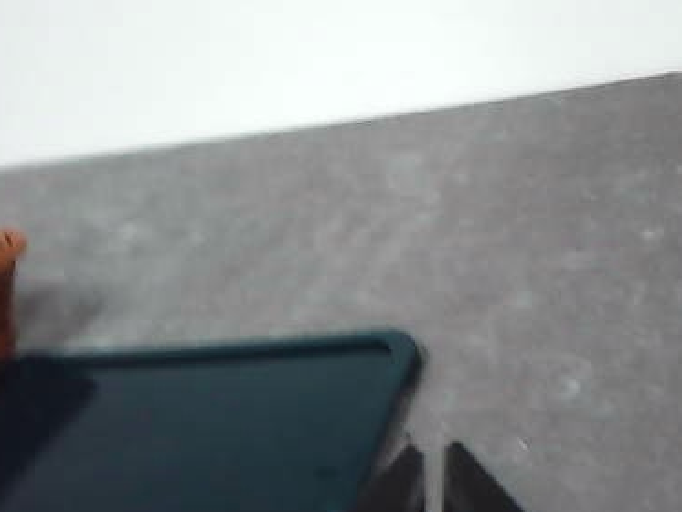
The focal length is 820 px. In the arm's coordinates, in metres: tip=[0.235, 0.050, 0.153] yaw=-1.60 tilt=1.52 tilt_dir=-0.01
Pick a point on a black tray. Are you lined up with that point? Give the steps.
Black tray: at (161, 469)
Spot straight below the gripper: below the picture
Gap right in the picture ≈ -0.156 m
Gap up in the picture ≈ 0.200 m
Picture right, in the arm's axes = (cos(yaw), sin(yaw)) = (cos(-1.60), sin(-1.60)) = (-0.029, -1.000)
Picture up, in the arm's axes = (-sin(yaw), cos(yaw)) = (1.000, -0.029)
Move = gap right * picture right + gap up * picture up = -0.156 * (-0.029, -1.000) + 0.200 * (1.000, -0.029) = (0.205, 0.150) m
Goal = tip + move = (0.235, 0.050) + (0.205, 0.150) = (0.440, 0.200) m
Length of the move = sqrt(0.205^2 + 0.150^2) = 0.254 m
Lined up (within 0.02 m)? 0.254 >= 0.02, so no
